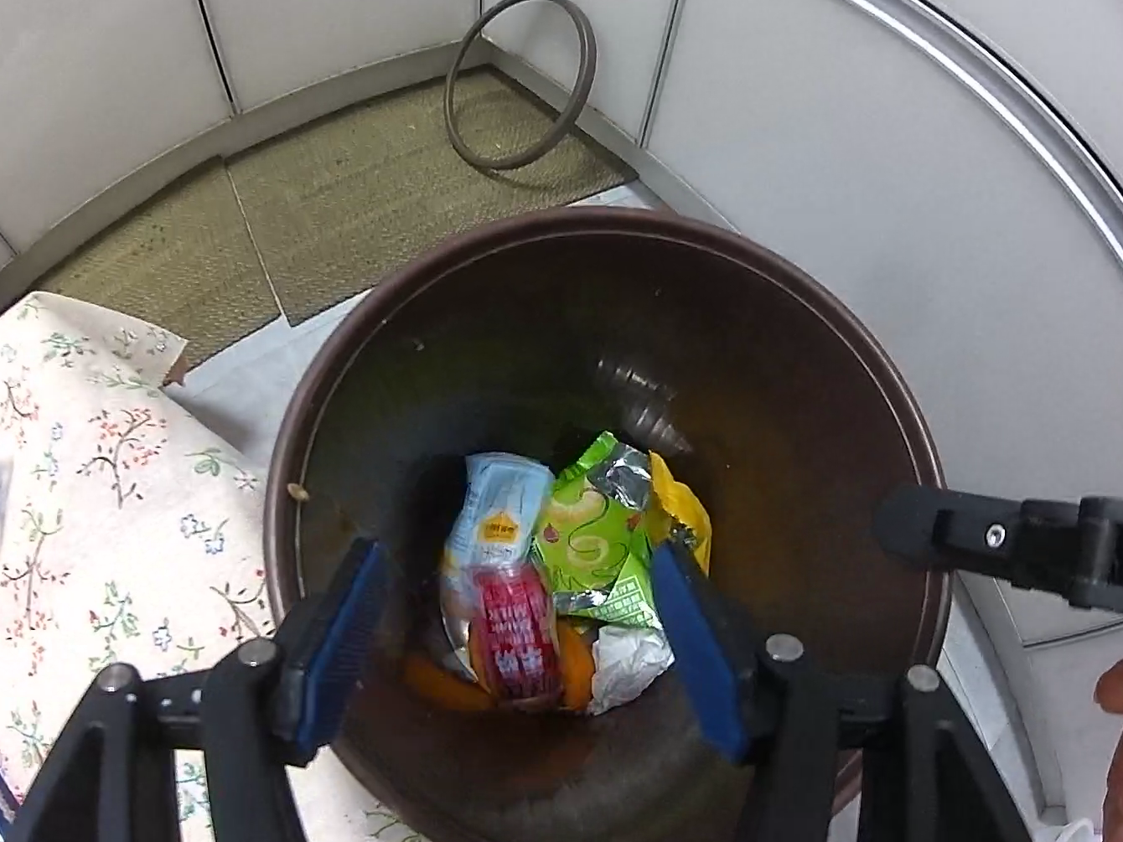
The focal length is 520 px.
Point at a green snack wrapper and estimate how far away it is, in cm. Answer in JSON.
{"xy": [592, 549], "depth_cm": 33.7}
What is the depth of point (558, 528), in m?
0.34
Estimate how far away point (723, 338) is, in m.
0.24
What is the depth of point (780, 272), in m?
0.20
